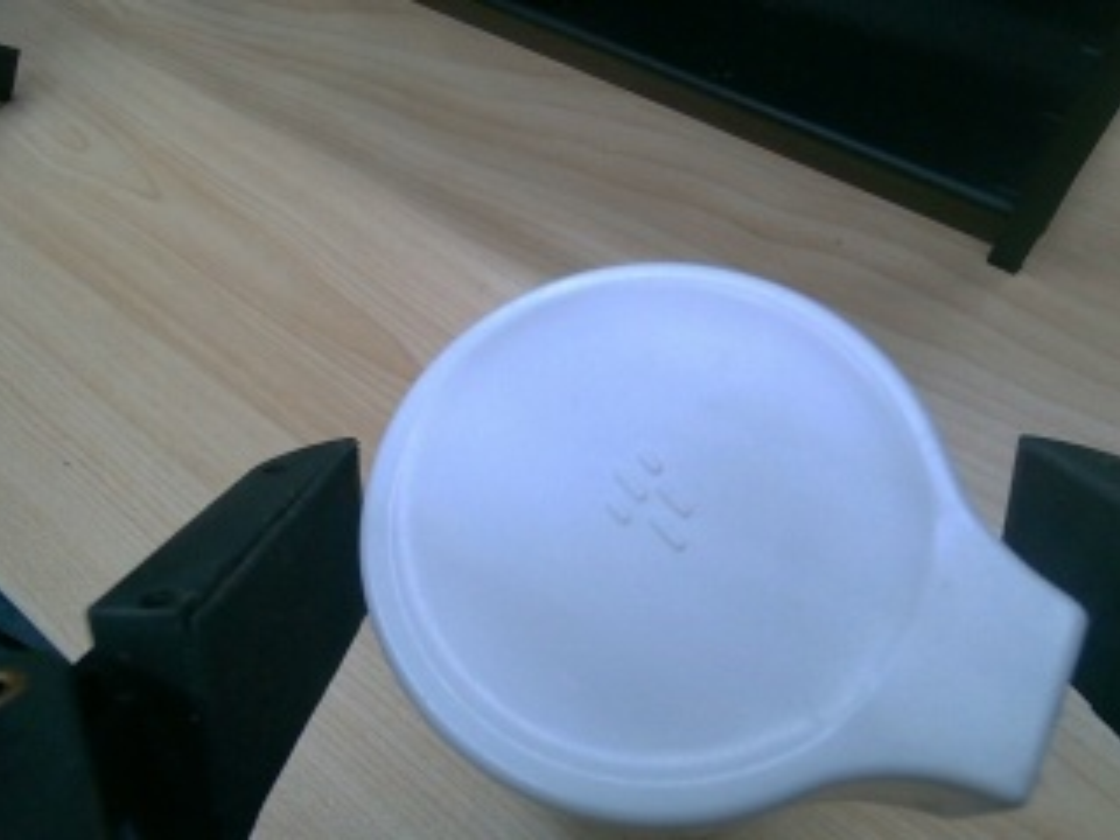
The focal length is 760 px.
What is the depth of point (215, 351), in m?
0.250
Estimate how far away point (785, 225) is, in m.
0.259
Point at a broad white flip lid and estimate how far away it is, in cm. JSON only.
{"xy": [708, 617], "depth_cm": 7.1}
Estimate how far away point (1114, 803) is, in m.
0.172
